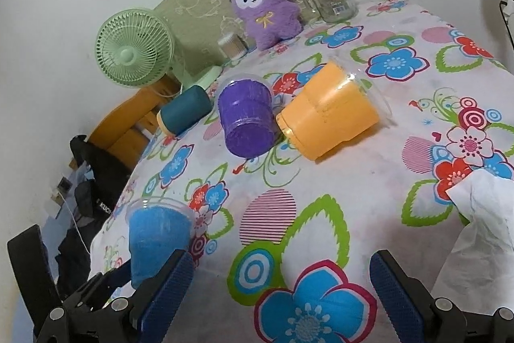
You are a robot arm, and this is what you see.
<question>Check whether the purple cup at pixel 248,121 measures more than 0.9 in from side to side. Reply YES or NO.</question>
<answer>YES.</answer>
